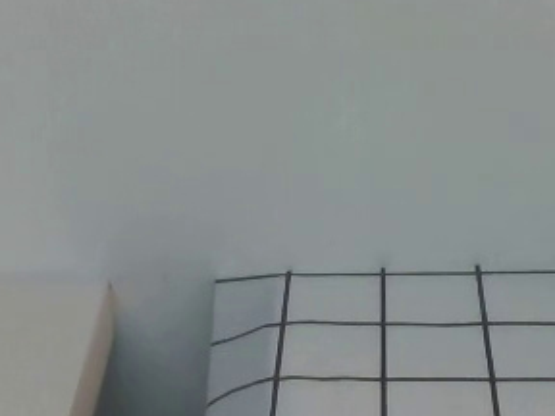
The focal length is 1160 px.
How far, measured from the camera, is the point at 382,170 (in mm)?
645

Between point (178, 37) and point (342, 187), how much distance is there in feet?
0.416

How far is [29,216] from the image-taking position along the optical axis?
2.189ft

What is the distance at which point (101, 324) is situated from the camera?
671 mm

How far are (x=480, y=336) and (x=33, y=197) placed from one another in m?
0.259

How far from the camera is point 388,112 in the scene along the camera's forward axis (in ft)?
2.050

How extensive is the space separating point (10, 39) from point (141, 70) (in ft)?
0.226

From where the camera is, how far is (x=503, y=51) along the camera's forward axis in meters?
0.604

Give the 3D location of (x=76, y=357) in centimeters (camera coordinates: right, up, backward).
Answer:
(-10.7, -7.9, -63.3)

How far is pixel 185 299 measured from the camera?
0.696m

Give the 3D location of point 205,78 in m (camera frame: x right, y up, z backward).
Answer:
(-0.039, 0.069, -0.616)

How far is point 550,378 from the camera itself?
0.593 meters

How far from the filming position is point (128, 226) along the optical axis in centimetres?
66.9

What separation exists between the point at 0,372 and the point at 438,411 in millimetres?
229

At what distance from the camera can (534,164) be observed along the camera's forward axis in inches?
25.24

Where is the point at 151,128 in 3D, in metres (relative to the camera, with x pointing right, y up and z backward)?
(-0.069, 0.044, -0.634)

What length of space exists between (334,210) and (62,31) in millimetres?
180
